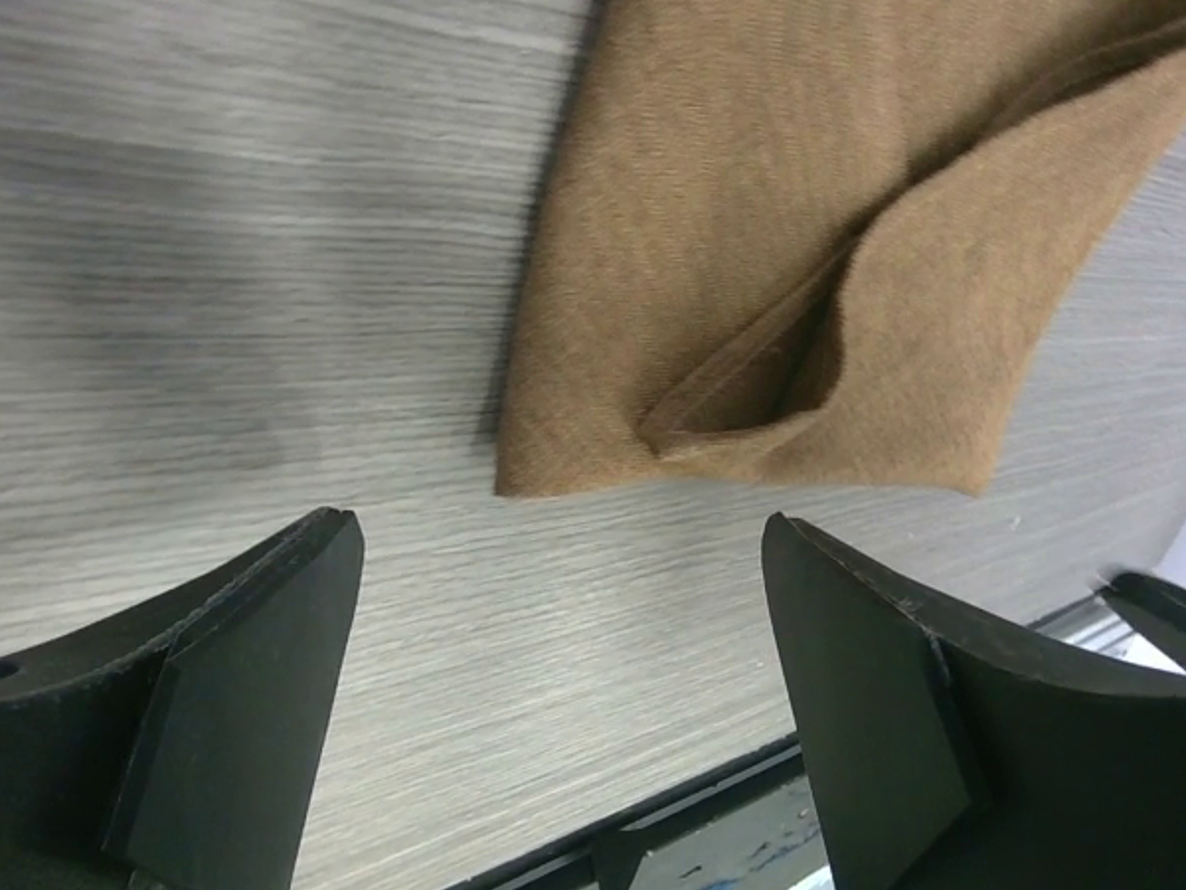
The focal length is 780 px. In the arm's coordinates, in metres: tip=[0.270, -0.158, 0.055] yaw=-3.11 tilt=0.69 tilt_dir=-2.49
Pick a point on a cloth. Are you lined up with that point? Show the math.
Cloth: at (841, 175)
Where the gripper would land if lowered straight down: (456, 438)
Offset right in the image ≈ 0.116 m
Offset up in the image ≈ 0.050 m
Image right, in the arm's axes = (cos(yaw), sin(yaw)) = (cos(-3.11), sin(-3.11)) = (-1.000, -0.032)
Image up, in the arm's axes = (-sin(yaw), cos(yaw)) = (0.032, -1.000)
Move = offset right * image right + offset up * image up = 0.116 * (-1.000, -0.032) + 0.050 * (0.032, -1.000) = (-0.114, -0.054) m
Target = tip + move = (0.270, -0.158) + (-0.114, -0.054) = (0.156, -0.212) m
Distance to move = sqrt((-0.114)^2 + (-0.054)^2) = 0.126 m
Lined up (within 0.02 m)? 0.126 >= 0.02, so no
